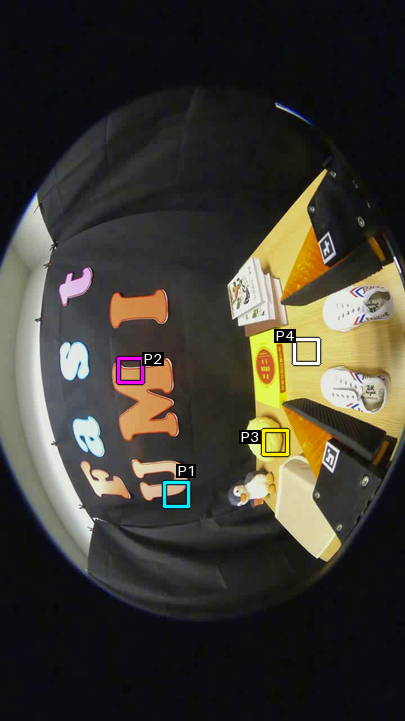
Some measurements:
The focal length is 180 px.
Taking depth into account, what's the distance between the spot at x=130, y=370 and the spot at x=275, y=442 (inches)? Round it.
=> 30
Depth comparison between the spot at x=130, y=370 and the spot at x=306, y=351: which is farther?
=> spot at x=130, y=370
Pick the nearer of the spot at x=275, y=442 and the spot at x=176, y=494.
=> spot at x=275, y=442
